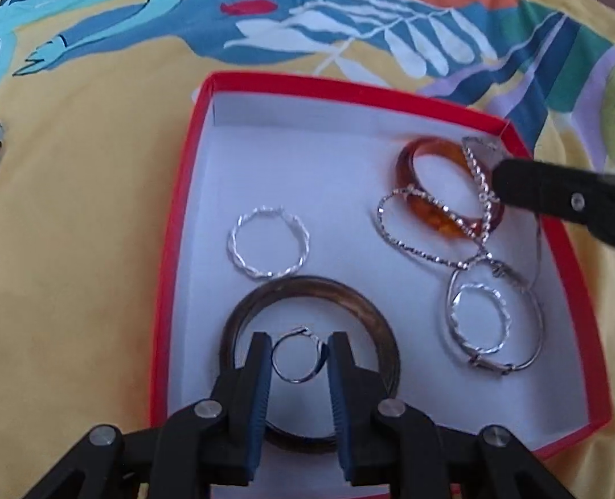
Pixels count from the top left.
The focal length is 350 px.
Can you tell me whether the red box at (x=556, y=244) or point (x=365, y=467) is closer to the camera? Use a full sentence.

In this photo, of the red box at (x=556, y=244) and point (x=365, y=467), the one closer to the camera is point (x=365, y=467).

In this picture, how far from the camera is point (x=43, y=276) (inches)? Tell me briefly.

Point (x=43, y=276) sits 5.4 in from the camera.

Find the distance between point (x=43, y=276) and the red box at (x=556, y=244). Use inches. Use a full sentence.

The real-world distance between point (x=43, y=276) and the red box at (x=556, y=244) is approximately 11.1 in.

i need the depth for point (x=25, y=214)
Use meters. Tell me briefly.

Looking through the camera, point (x=25, y=214) is about 0.153 m away.

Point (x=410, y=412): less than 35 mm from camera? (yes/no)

No

